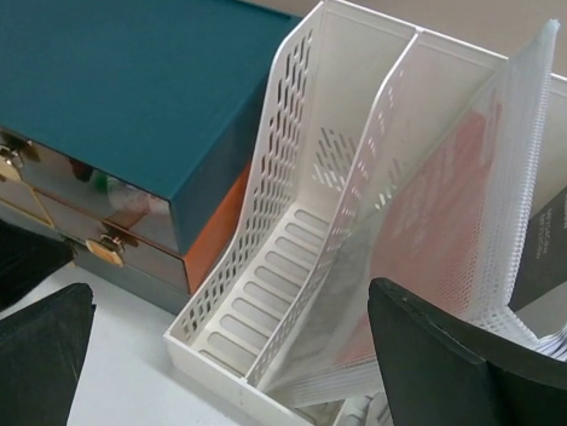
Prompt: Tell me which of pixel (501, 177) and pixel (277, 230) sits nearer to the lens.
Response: Pixel (501, 177)

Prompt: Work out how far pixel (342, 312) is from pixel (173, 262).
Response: 0.152 m

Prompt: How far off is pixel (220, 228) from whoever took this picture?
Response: 0.438 m

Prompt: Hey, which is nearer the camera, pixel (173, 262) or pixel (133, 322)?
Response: Pixel (173, 262)

